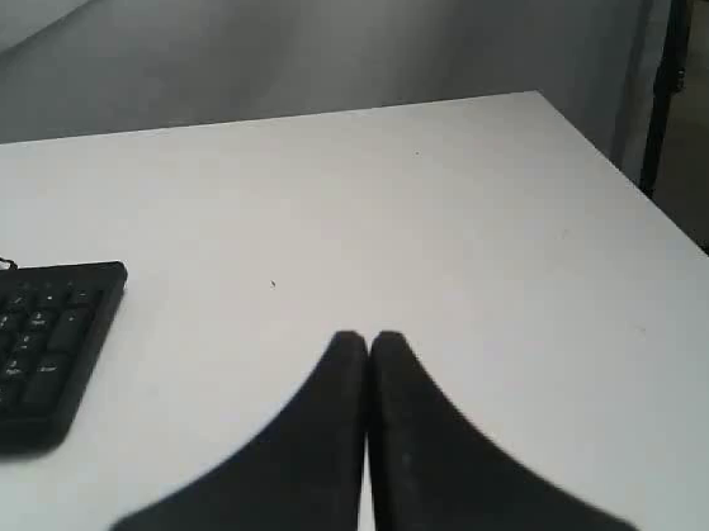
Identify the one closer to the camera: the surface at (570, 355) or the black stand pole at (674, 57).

The surface at (570, 355).

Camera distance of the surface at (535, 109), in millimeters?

About 633 mm.

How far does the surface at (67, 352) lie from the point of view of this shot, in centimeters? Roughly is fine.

About 36 cm.

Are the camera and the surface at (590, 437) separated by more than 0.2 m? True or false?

True.

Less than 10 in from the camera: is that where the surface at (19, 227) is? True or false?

False.

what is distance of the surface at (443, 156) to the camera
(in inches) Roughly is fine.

About 22 in.

